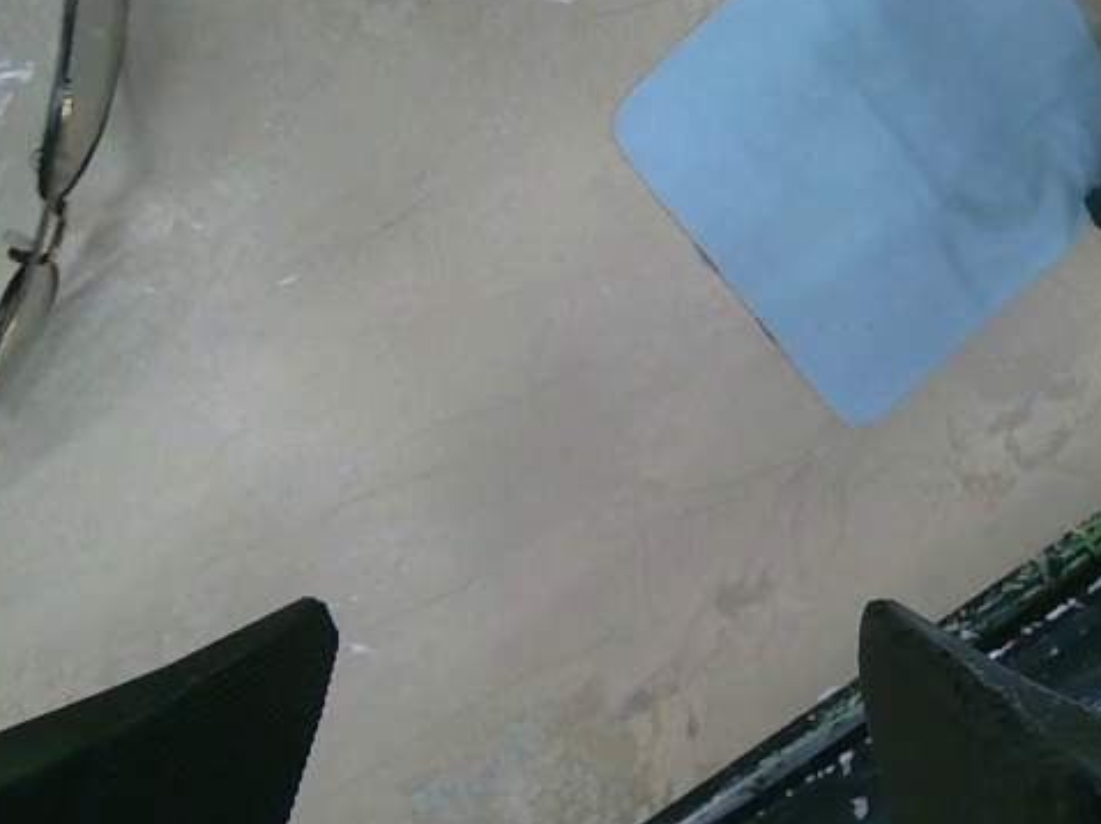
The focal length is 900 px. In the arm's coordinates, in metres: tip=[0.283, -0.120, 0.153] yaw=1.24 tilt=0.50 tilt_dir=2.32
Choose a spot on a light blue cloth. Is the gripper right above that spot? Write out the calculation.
Light blue cloth: pixel (876, 136)
Where the gripper would land: (497, 383)
Offset right in the image ≈ 0.118 m
Offset up in the image ≈ 0.071 m
Image right, in the arm's axes = (cos(yaw), sin(yaw)) = (cos(1.24), sin(1.24)) = (0.325, 0.946)
Image up, in the arm's axes = (-sin(yaw), cos(yaw)) = (-0.946, 0.325)
Move = offset right · image right + offset up · image up = 0.118 · (0.325, 0.946) + 0.071 · (-0.946, 0.325) = (-0.029, 0.135) m
Target = tip + move = (0.283, -0.120) + (-0.029, 0.135) = (0.254, 0.015) m
Distance to move = √((-0.029)² + 0.135²) = 0.138 m
Lined up (within 0.02 m)? 0.138 ≥ 0.02, so no
